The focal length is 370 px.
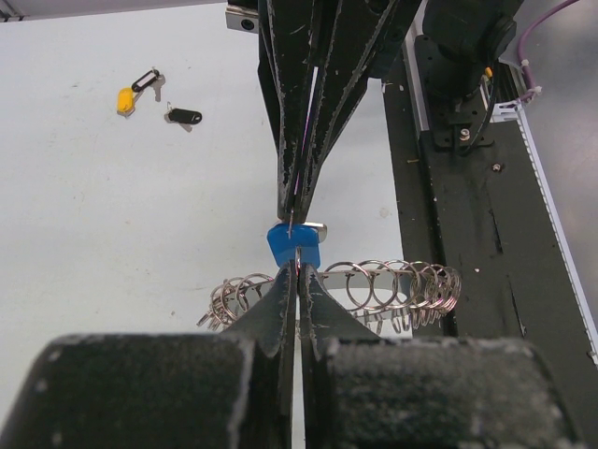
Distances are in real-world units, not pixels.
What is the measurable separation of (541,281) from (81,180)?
555 millimetres

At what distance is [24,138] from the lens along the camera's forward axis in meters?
0.522

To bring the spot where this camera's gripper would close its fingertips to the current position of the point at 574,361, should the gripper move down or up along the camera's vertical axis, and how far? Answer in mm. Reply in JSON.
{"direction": "down", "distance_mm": 102}

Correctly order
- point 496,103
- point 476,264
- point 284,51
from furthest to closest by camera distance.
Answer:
1. point 496,103
2. point 476,264
3. point 284,51

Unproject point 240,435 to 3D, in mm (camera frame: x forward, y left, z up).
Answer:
(34, 6, -20)

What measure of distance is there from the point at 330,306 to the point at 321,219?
1.051 ft

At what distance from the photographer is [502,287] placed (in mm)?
360

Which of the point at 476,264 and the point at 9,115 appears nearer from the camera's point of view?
the point at 476,264

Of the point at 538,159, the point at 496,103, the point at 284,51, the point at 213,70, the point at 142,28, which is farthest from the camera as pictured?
the point at 142,28

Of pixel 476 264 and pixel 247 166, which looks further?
pixel 247 166

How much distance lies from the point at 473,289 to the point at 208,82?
44.5 cm

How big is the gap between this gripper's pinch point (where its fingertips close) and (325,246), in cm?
25.2

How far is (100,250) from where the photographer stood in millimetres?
431

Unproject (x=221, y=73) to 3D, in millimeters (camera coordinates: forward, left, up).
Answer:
(537, 119, 228)

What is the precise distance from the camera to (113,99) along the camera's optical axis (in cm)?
53.7

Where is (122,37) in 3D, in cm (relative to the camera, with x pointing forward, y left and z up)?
(59.6, 29.6, 31.3)

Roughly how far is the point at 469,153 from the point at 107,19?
62.9 cm

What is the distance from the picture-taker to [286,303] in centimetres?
10.0

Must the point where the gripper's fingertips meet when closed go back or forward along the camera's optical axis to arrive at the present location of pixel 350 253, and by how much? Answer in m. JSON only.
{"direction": "forward", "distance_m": 0.245}

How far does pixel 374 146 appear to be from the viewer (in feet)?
1.485

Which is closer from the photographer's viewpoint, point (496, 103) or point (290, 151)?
point (290, 151)

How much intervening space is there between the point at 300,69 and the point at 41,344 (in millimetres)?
426

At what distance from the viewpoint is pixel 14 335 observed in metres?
0.395

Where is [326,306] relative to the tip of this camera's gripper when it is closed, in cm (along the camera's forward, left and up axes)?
(-5.1, -0.8, -0.3)

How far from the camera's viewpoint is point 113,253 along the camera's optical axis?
427mm

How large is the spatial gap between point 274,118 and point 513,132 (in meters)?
0.400

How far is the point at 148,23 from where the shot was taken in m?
0.606
